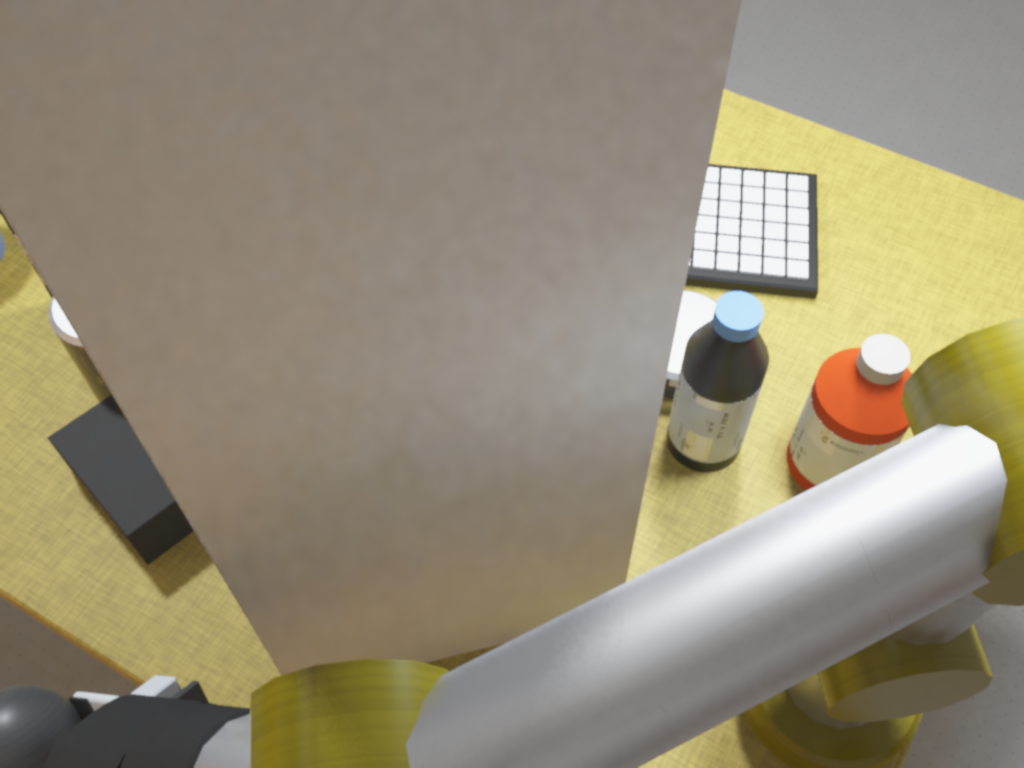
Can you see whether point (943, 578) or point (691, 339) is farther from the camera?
Point (691, 339)
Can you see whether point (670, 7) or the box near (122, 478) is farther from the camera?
The box near (122, 478)
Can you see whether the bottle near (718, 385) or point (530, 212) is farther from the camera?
The bottle near (718, 385)
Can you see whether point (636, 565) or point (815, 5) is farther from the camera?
Point (815, 5)
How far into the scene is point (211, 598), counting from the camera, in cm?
75.2 cm
